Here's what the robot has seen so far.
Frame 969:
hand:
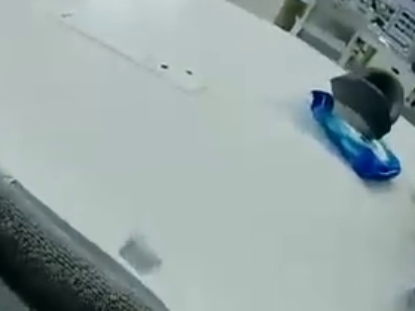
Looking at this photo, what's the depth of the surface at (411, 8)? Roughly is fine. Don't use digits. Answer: four thousand four hundred forty-nine millimetres
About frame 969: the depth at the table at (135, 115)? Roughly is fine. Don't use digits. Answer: two hundred ninety-six millimetres
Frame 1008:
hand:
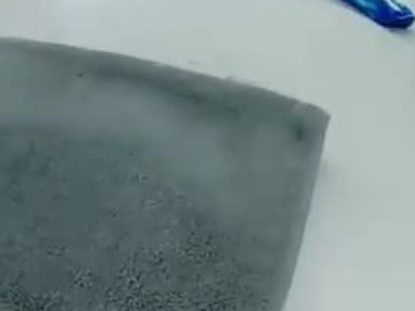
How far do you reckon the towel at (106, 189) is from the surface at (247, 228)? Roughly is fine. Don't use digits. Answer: seventy-one millimetres
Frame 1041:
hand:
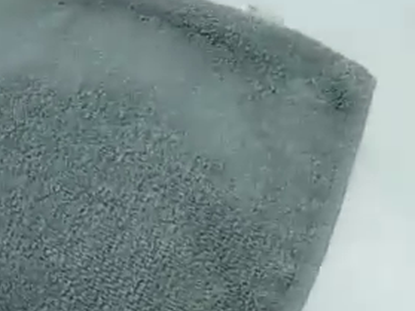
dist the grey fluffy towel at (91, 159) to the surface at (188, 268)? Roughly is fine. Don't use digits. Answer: fifty-four millimetres
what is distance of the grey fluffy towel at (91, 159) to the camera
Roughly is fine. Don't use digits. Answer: one hundred twelve millimetres
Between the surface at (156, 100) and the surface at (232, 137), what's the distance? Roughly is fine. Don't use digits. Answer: thirty-three millimetres
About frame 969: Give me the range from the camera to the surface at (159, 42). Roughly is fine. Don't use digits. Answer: four hundred forty-nine millimetres
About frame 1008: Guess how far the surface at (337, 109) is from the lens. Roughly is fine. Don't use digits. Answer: two hundred thirty-eight millimetres
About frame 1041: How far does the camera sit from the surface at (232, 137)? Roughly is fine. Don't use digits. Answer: one hundred twenty-three millimetres
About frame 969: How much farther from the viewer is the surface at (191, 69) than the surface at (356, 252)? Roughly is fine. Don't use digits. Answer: one hundred thirty-three millimetres
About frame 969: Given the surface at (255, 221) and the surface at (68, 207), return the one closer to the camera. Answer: the surface at (68, 207)
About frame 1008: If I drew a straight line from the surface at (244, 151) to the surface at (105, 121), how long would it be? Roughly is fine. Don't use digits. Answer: eighty-one millimetres
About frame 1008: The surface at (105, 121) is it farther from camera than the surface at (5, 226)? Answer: yes
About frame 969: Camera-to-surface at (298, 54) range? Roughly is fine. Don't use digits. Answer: seven hundred six millimetres
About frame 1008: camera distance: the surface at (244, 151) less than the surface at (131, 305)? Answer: no
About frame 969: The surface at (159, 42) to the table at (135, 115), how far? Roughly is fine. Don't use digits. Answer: two hundred two millimetres
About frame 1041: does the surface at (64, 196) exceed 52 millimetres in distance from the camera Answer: yes
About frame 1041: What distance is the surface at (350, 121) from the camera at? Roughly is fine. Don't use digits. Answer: one hundred thirty-seven millimetres
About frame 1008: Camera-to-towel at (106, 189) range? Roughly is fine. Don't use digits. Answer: one hundred fifty millimetres
